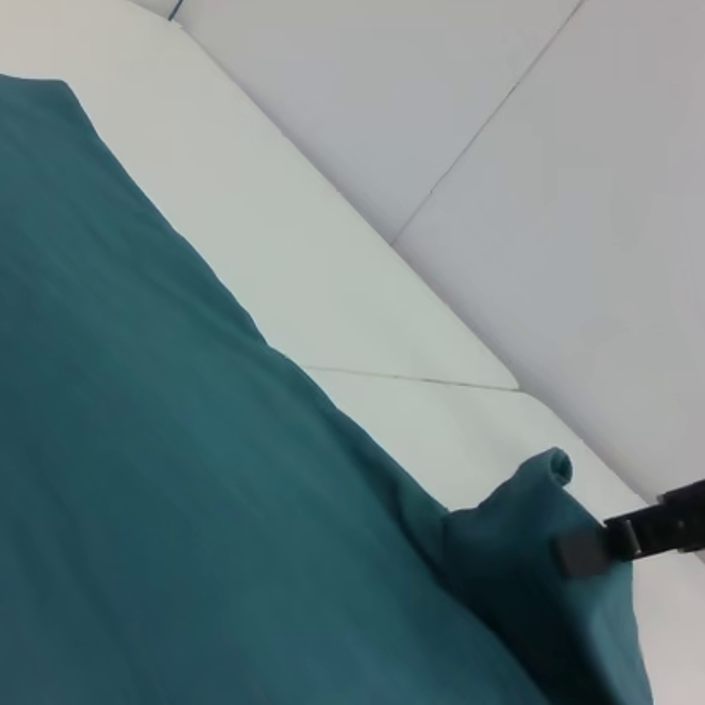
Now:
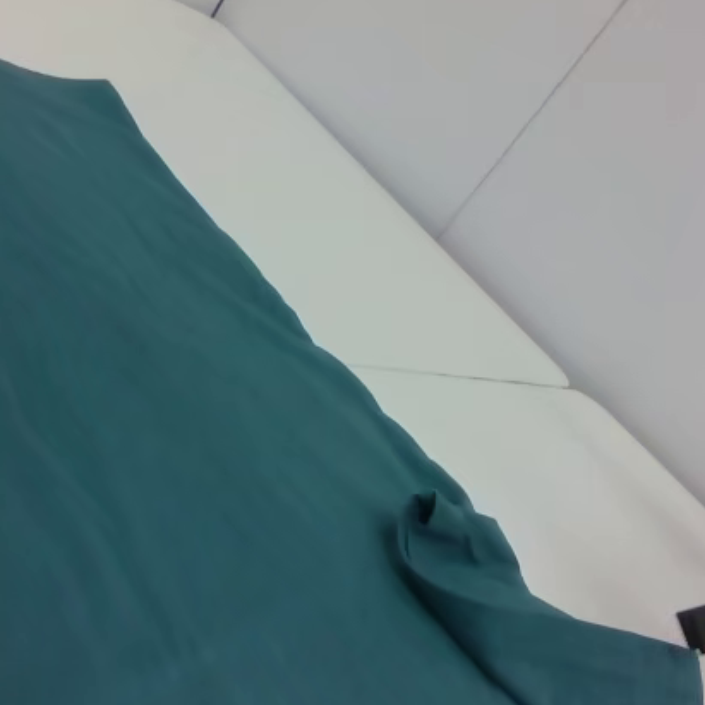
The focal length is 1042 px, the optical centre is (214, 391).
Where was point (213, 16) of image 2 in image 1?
[171, 18]
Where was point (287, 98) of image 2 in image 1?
[244, 101]
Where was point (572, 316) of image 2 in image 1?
[521, 319]
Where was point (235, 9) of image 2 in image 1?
[193, 11]
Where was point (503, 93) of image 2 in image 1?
[455, 100]
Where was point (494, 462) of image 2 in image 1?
[443, 461]
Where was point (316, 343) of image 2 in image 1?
[269, 344]
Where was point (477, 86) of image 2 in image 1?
[430, 92]
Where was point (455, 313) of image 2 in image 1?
[407, 315]
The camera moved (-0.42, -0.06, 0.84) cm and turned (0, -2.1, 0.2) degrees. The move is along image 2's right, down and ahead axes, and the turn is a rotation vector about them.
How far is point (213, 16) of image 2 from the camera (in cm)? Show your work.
Same point in image 1: (171, 18)
Lens distortion: small
Without the rotation = (171, 18) rotated by (0, 2.1, -0.2) degrees = (208, 18)
Parallax in x = 208 − 213 = -5 px, too small to triangulate
Estimated depth ≈ 112.3 cm
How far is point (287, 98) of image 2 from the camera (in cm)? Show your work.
Same point in image 1: (244, 101)
Lens distortion: small
Without the rotation = (244, 101) rotated by (0, 2.1, -0.2) degrees = (281, 100)
Parallax in x = 281 − 287 = -6 px, too small to triangulate
Estimated depth ≈ 103.4 cm
